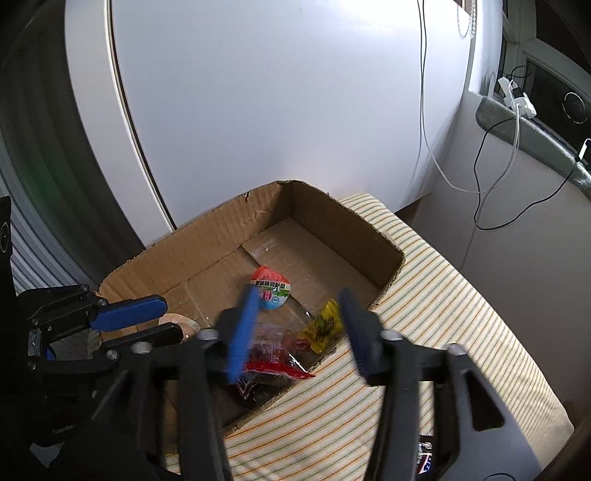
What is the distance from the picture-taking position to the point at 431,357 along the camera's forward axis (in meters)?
0.062

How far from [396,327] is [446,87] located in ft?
1.472

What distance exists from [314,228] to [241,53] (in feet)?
0.689

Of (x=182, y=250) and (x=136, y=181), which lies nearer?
(x=136, y=181)

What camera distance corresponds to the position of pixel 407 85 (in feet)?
0.874

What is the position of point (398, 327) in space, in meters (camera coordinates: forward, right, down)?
(0.198, 0.102, 0.093)

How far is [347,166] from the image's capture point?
1.046ft

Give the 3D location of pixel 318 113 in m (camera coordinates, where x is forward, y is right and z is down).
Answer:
(0.235, 0.025, -0.138)

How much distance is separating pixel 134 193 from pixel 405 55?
38.4cm

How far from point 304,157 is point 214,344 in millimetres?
241

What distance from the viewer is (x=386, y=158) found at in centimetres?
35.8

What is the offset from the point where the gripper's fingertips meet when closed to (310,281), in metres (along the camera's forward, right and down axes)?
(0.104, 0.013, 0.012)

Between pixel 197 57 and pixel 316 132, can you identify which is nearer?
pixel 197 57

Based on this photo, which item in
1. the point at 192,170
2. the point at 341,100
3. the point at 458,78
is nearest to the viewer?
the point at 192,170

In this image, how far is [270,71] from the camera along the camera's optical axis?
0.570ft

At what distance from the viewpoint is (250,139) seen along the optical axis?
21.4 cm

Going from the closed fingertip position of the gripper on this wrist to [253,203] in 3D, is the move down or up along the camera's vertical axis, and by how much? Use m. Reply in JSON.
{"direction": "up", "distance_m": 0.072}

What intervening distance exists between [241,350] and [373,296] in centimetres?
17.8

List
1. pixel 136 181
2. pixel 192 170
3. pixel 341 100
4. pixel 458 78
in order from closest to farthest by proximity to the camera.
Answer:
1. pixel 136 181
2. pixel 192 170
3. pixel 341 100
4. pixel 458 78

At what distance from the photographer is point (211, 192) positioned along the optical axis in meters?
0.228

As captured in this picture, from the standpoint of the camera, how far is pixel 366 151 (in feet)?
1.051

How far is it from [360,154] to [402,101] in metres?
0.118

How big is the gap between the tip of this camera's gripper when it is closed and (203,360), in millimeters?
75

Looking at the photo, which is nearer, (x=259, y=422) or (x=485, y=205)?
(x=259, y=422)

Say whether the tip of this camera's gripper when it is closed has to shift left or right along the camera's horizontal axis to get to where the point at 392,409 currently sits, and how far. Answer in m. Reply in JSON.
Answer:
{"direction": "right", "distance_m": 0.024}

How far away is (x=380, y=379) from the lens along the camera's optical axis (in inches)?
2.43

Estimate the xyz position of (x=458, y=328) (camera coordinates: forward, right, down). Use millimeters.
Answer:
(187, 176, 102)
